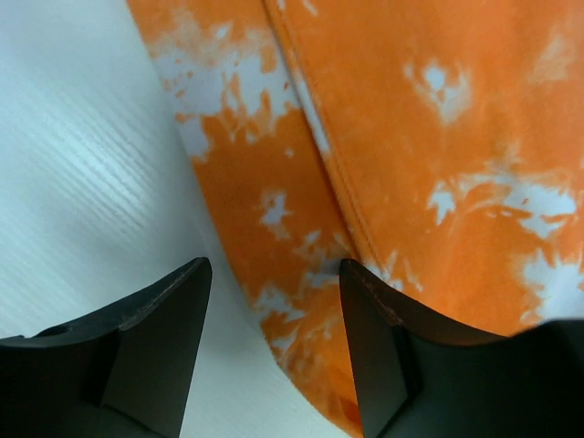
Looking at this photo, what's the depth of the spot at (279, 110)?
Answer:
Approx. 0.131 m
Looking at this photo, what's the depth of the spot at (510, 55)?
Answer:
Approx. 0.139 m
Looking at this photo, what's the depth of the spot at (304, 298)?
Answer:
Approx. 0.147 m
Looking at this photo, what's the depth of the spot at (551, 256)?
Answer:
Approx. 0.157 m
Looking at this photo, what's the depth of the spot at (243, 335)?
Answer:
Approx. 0.166 m
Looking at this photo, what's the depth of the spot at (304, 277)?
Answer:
Approx. 0.145 m
